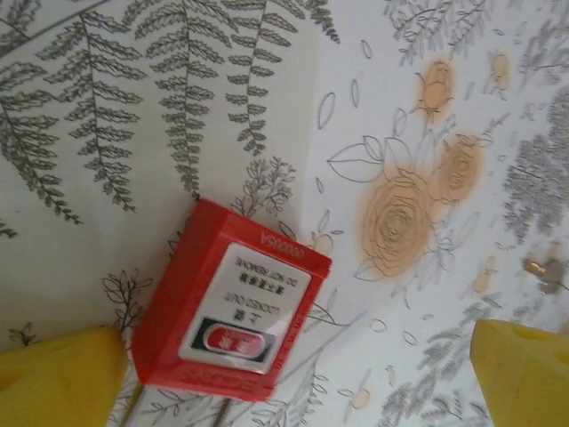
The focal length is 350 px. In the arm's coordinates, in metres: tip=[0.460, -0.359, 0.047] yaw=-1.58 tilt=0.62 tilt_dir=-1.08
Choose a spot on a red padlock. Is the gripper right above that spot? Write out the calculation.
Red padlock: at (233, 307)
Going straight down, the gripper lands at: (288, 335)
Error right in the picture ≈ -0.016 m
Error up in the picture ≈ 0.013 m
Picture right, in the arm's axes = (cos(yaw), sin(yaw)) = (cos(-1.58), sin(-1.58)) = (-0.009, -1.000)
Picture up, in the arm's axes = (-sin(yaw), cos(yaw)) = (1.000, -0.009)
Move = error right × picture right + error up × picture up = -0.016 × (-0.009, -1.000) + 0.013 × (1.000, -0.009) = (0.013, 0.016) m
Goal = tip + move = (0.460, -0.359) + (0.013, 0.016) = (0.473, -0.343) m
Length of the move = √(0.013² + 0.016²) = 0.021 m
Lined up (within 0.02 m)? 0.021 ≥ 0.02, so no
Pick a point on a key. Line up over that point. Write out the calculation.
Key: at (544, 271)
Going straight down, the gripper lands at: (288, 335)
Error right in the picture ≈ 0.200 m
Error up in the picture ≈ -0.025 m (as if seen from straight overhead; perspective puts the point's pixel above the landing spot)
Picture right, in the arm's axes = (cos(yaw), sin(yaw)) = (cos(-1.58), sin(-1.58)) = (-0.009, -1.000)
Picture up, in the arm's axes = (-sin(yaw), cos(yaw)) = (1.000, -0.009)
Move = error right × picture right + error up × picture up = 0.200 × (-0.009, -1.000) + (-0.025) × (1.000, -0.009) = (-0.027, -0.200) m
Goal = tip + move = (0.460, -0.359) + (-0.027, -0.200) = (0.433, -0.559) m
Length of the move = √((-0.027)² + (-0.200)²) = 0.202 m
Lined up already (within 0.02 m)? 0.202 ≥ 0.02, so no
